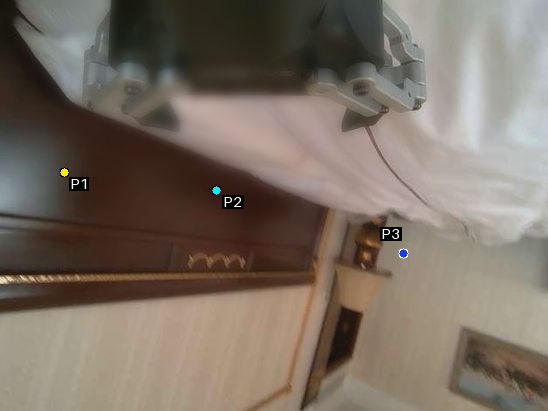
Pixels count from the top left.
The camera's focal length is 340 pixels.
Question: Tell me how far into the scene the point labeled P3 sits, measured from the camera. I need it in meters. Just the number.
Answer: 3.61

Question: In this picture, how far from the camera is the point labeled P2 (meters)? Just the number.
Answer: 1.34

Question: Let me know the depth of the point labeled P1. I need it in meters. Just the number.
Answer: 0.87

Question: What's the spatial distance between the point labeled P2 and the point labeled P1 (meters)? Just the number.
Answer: 0.56

